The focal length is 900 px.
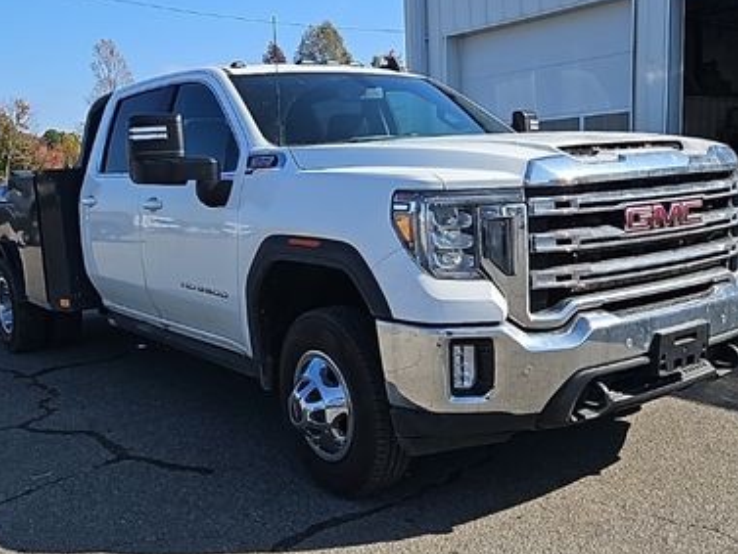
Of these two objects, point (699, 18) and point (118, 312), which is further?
point (699, 18)

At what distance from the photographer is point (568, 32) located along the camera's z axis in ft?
38.5

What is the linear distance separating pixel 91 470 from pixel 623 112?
337 inches

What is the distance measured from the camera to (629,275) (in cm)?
374

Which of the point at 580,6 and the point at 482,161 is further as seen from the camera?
the point at 580,6

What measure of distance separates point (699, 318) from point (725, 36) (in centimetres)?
1714

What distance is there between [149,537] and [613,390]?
6.67ft

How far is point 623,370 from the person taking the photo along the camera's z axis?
3613mm

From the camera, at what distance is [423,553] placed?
353cm

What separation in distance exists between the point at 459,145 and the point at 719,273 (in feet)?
4.70

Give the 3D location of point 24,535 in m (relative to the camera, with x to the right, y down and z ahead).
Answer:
(-1.49, 1.12, 3.89)

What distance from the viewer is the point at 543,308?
352 centimetres

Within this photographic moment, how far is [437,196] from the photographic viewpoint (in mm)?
3431

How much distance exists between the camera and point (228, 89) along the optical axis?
4.90 metres

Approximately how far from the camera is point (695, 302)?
3933 mm

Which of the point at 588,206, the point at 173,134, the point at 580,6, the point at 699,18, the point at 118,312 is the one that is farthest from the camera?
the point at 699,18

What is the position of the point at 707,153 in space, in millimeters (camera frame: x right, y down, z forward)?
(1578, -574, 4153)

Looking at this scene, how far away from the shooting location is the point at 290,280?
437cm

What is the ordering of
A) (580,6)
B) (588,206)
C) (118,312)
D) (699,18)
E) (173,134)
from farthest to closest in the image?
(699,18) → (580,6) → (118,312) → (173,134) → (588,206)

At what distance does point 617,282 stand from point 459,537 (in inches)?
48.8

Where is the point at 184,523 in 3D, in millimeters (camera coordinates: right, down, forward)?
(-802, 1077, 3921)

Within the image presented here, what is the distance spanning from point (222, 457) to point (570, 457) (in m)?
1.81
